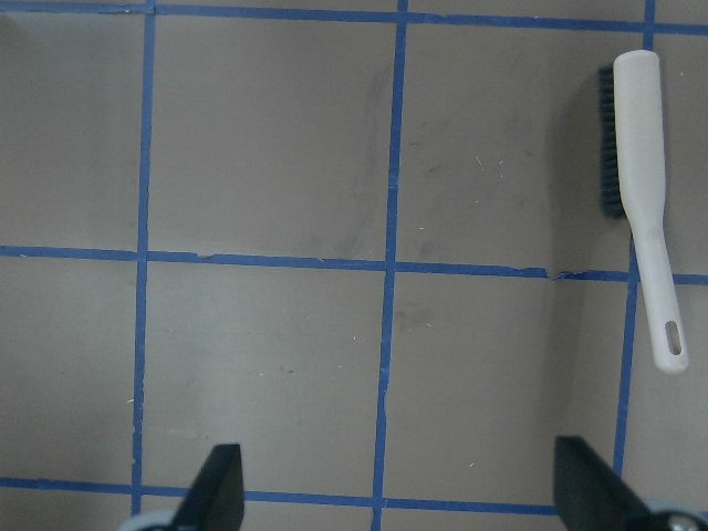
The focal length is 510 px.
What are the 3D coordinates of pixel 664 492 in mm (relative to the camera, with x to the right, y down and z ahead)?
(309, 226, 511)

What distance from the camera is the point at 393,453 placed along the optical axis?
1.683ft

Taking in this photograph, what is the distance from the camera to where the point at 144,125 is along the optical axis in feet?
1.629

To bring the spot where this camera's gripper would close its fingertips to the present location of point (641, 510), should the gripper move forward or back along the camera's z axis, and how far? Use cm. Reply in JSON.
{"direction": "back", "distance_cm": 5.0}

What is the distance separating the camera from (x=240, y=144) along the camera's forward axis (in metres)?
0.497

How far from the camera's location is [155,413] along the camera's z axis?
20.26 inches

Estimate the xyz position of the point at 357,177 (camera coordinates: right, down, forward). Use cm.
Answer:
(0.2, -8.7, 49.7)

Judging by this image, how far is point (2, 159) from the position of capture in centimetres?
50.1

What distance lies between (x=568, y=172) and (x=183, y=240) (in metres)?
0.379

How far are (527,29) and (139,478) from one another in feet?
1.913

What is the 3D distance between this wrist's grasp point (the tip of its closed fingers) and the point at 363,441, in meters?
0.371

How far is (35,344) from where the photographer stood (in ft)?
1.681

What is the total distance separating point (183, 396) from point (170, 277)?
12.0cm

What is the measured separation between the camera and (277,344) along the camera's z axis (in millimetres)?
508

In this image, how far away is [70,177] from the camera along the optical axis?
0.501 m

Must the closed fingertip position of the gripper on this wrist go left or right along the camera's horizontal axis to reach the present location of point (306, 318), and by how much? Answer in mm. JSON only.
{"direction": "left", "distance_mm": 60}

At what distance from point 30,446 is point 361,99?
1.579 ft

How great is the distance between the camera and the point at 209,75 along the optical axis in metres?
0.493

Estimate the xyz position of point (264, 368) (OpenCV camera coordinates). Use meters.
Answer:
(-0.090, 0.101, 0.510)

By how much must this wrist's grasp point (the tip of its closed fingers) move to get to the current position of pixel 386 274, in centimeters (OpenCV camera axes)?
(1.8, -5.0, 34.2)

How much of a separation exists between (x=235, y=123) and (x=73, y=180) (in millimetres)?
169

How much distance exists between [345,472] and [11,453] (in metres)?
0.341
